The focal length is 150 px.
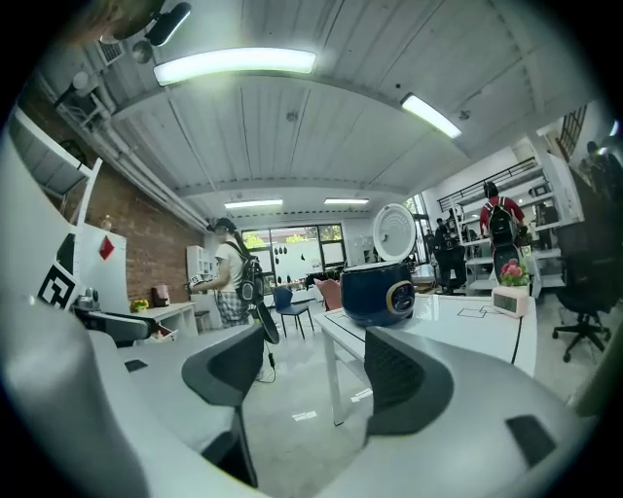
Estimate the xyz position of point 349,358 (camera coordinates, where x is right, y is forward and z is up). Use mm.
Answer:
(181, 599, -497)

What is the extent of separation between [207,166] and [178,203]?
87.6cm

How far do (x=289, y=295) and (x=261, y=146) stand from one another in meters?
2.429

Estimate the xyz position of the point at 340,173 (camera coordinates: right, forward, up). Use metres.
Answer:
(0.590, 2.803, 1.667)

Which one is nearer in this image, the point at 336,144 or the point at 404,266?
the point at 404,266

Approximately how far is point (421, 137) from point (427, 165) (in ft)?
3.420

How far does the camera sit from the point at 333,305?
2.018m

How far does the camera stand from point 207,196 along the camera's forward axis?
2533 millimetres

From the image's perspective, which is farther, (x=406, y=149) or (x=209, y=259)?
(x=209, y=259)

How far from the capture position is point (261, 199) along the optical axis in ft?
9.147

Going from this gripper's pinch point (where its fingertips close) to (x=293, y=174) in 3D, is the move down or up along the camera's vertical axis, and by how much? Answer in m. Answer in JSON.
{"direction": "up", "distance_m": 1.592}

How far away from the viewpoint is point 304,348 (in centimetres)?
175.0

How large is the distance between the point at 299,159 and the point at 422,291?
399.7cm

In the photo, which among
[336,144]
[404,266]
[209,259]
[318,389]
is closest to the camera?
[404,266]

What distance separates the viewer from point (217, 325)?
2.667 m

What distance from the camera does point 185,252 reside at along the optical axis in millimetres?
2684

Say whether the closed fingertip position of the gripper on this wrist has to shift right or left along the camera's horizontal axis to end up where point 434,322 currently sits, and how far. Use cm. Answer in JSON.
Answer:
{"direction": "right", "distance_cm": 42.4}

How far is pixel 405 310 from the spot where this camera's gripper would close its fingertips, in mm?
455

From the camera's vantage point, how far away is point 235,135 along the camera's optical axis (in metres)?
1.480

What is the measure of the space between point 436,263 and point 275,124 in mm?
3219

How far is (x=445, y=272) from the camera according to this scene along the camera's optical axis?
1957mm

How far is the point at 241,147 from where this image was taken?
5.614 feet

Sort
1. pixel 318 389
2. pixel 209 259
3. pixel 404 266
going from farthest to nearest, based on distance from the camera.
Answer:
pixel 209 259
pixel 318 389
pixel 404 266

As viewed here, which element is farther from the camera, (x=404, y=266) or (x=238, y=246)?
(x=238, y=246)

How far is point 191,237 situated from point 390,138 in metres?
4.580

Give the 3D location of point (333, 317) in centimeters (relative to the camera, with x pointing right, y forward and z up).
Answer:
(10.4, 67.1, -30.8)

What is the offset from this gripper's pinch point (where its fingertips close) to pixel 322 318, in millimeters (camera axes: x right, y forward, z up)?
(60, 573, -263)
